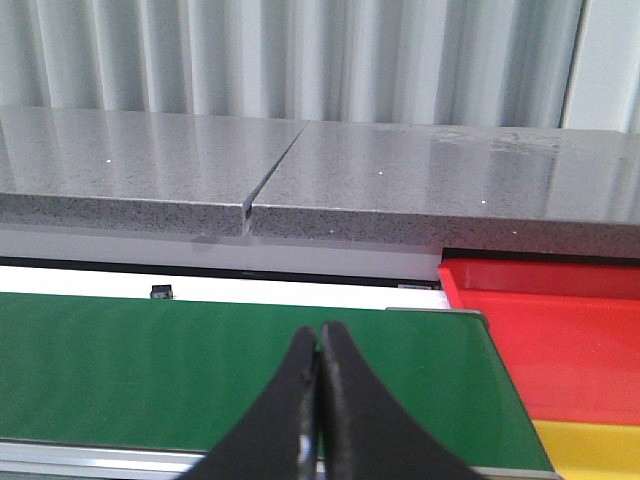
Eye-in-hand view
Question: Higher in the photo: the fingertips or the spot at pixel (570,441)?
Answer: the fingertips

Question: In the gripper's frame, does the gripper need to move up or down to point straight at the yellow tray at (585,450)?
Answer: down

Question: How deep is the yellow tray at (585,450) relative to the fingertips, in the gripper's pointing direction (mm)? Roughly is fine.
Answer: 161

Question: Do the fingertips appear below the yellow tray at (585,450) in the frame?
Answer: no

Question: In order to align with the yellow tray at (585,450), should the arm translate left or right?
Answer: right

